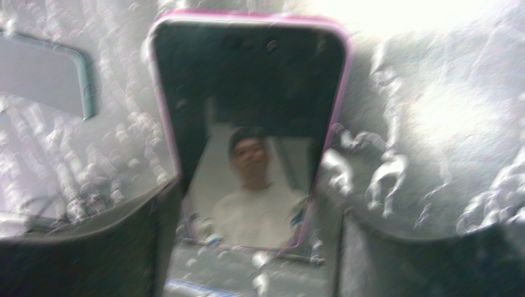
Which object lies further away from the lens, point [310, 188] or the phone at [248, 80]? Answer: point [310, 188]
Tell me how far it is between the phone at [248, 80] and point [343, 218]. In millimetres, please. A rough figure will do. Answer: 61 mm
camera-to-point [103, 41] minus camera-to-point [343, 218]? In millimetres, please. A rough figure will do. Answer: 153 mm
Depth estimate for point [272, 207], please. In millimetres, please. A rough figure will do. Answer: 144 mm
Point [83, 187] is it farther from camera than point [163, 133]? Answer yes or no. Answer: yes
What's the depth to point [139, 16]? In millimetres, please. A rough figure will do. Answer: 227 mm
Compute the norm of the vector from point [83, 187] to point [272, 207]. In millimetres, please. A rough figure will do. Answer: 306 mm
